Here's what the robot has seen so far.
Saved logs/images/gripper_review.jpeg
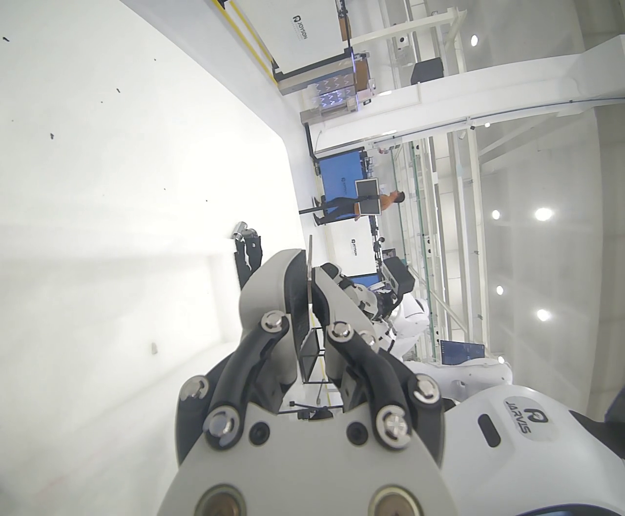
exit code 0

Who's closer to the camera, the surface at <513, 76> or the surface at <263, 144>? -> surface at <263, 144>
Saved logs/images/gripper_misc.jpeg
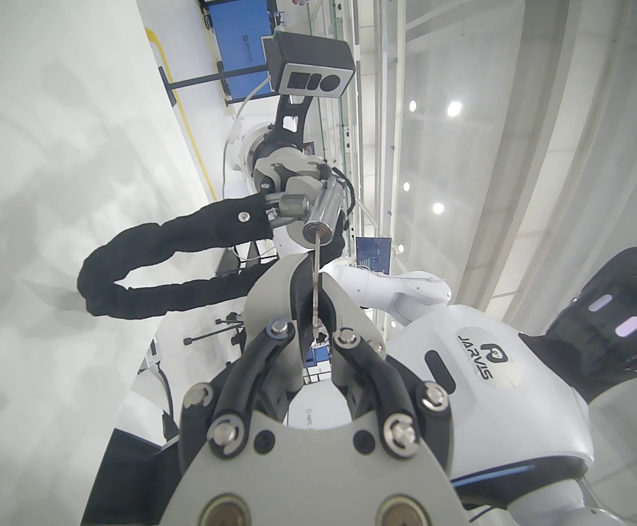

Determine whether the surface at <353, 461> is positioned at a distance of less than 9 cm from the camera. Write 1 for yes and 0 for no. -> 1
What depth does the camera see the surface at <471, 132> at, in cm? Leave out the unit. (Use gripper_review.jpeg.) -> 430
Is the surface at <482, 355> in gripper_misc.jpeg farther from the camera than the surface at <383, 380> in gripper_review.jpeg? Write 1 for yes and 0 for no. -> 1
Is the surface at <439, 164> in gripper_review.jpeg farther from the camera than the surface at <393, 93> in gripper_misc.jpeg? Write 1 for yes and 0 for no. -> 1
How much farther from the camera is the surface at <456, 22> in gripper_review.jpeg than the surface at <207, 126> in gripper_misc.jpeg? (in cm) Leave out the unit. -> 100
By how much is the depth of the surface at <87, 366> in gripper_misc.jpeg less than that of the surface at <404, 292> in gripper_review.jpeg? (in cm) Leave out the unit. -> 18
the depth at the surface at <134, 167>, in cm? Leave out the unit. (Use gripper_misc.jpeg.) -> 34
